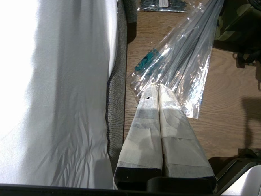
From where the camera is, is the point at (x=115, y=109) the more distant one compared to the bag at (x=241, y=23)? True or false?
false
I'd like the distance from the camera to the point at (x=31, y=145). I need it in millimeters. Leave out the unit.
148
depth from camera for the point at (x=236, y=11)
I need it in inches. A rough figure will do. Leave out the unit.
22
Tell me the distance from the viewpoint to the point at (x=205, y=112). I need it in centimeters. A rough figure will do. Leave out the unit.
66
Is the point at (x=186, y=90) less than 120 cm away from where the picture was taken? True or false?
true
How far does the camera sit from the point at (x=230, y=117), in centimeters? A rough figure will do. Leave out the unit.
66
